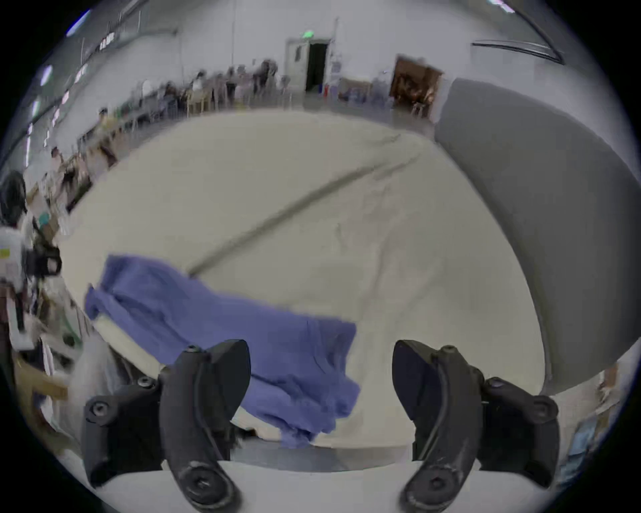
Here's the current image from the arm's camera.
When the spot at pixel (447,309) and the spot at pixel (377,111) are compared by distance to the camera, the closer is the spot at pixel (447,309).
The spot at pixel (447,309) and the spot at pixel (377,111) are 606.2 centimeters apart.
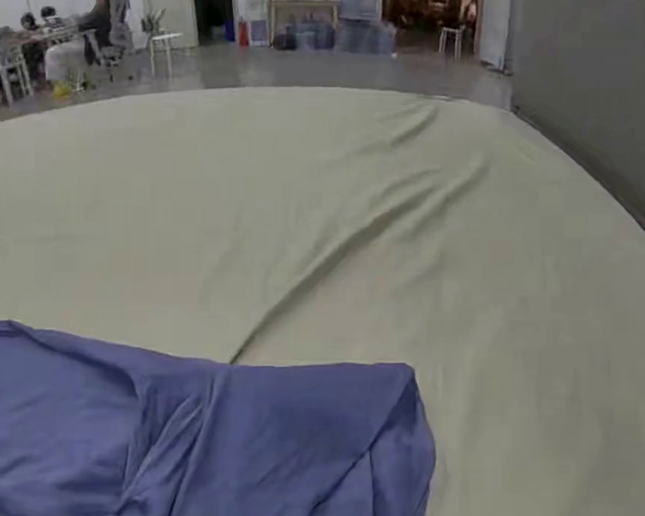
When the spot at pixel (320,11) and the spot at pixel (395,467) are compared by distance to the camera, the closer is the spot at pixel (395,467).
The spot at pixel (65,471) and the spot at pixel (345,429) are 20.7 centimeters apart.
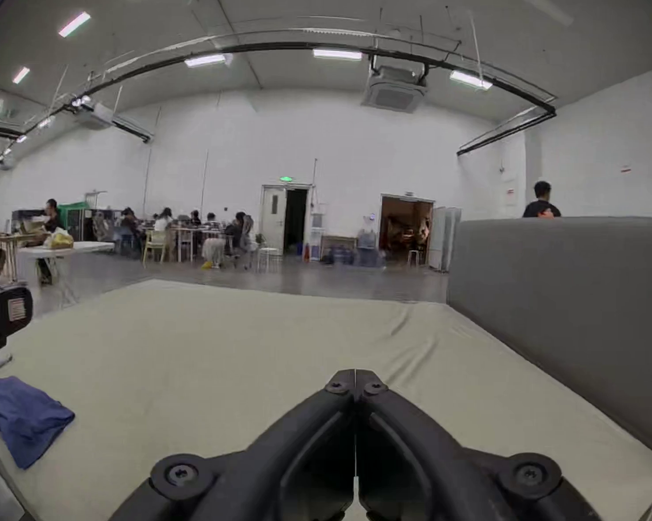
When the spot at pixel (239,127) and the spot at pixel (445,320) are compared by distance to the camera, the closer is the spot at pixel (445,320).
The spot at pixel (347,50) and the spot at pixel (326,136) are 398.8 centimeters apart.
